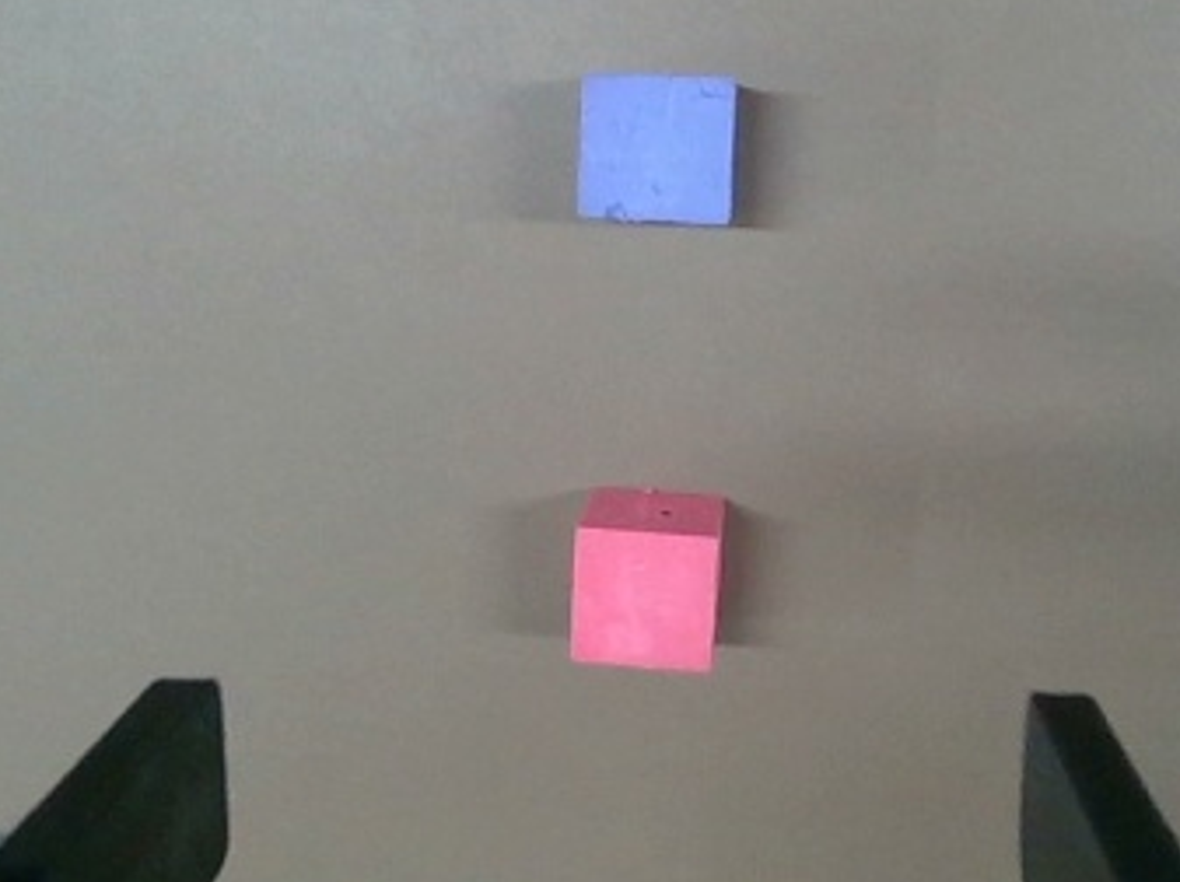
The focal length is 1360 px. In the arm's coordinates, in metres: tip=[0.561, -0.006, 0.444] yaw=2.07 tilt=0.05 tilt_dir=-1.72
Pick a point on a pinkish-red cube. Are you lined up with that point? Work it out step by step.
Pinkish-red cube: at (649, 547)
Where the gripper would land: (732, 337)
Offset right in the picture: about -0.035 m
Offset up in the picture: about -0.081 m
Picture right, in the arm's axes = (cos(yaw), sin(yaw)) = (cos(2.07), sin(2.07)) = (-0.479, 0.878)
Picture up, in the arm's axes = (-sin(yaw), cos(yaw)) = (-0.878, -0.479)
Move = offset right * picture right + offset up * picture up = -0.035 * (-0.479, 0.878) + (-0.081) * (-0.878, -0.479) = (0.088, 0.008) m
New position = tip + move = (0.561, -0.006) + (0.088, 0.008) = (0.649, 0.002) m
Length of the move = sqrt(0.088^2 + 0.008^2) = 0.088 m
Lined up (within 0.02 m)? 0.088 >= 0.02, so no
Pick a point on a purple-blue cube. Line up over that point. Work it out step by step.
Purple-blue cube: at (656, 134)
Where the gripper would land: (732, 337)
Offset right in the picture: about -0.027 m
Offset up in the picture: about 0.090 m
Picture right, in the arm's axes = (cos(yaw), sin(yaw)) = (cos(2.07), sin(2.07)) = (-0.479, 0.878)
Picture up, in the arm's axes = (-sin(yaw), cos(yaw)) = (-0.878, -0.479)
Move = offset right * picture right + offset up * picture up = -0.027 * (-0.479, 0.878) + 0.090 * (-0.878, -0.479) = (-0.066, -0.067) m
New position = tip + move = (0.561, -0.006) + (-0.066, -0.067) = (0.495, -0.073) m
Length of the move = sqrt((-0.066)^2 + (-0.067)^2) = 0.094 m
Lined up to begin with (within 0.02 m)? 0.094 >= 0.02, so no
